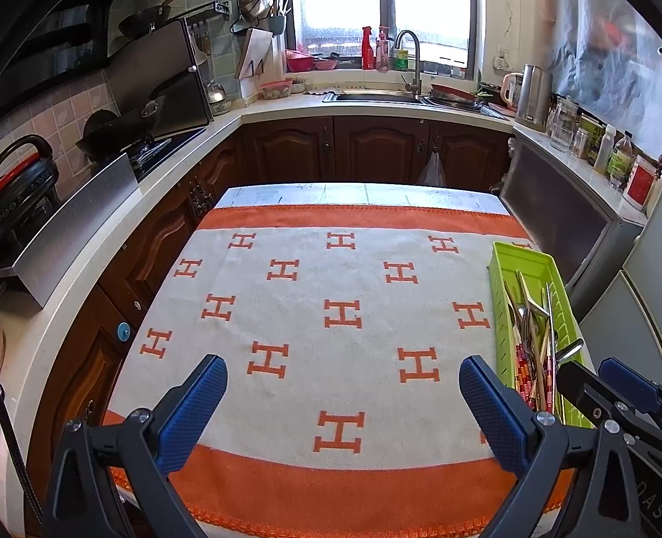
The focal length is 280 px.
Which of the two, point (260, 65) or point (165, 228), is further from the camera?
point (260, 65)

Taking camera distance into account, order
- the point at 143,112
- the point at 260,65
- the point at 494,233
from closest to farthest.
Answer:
1. the point at 494,233
2. the point at 143,112
3. the point at 260,65

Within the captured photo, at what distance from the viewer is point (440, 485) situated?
0.19 metres

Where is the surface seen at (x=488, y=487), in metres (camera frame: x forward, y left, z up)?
(0.176, -0.155, -0.216)

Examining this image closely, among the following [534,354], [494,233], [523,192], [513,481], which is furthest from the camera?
[523,192]

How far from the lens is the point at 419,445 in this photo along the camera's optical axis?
0.736ft

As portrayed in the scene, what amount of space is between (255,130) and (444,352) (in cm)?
100.1

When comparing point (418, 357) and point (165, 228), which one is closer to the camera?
point (418, 357)

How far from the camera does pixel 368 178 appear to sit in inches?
41.88

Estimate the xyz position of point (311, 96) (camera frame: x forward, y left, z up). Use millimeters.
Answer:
(1084, 95, 784)

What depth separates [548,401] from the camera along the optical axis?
202mm

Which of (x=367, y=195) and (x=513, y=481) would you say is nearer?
(x=513, y=481)

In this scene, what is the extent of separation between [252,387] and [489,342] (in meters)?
0.29

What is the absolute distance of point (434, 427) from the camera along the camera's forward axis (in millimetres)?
235

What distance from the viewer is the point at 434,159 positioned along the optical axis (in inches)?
38.19

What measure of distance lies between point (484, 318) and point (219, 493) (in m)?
0.38

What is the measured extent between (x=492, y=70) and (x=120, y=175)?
171.9 cm

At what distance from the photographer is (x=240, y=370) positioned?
0.30 m

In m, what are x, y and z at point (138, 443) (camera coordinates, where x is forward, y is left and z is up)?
(0.052, 0.055, -0.048)

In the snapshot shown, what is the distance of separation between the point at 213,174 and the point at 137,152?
0.28 metres

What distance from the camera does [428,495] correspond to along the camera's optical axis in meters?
0.18

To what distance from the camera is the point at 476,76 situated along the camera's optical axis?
3.729 feet

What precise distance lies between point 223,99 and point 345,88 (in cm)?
65.4
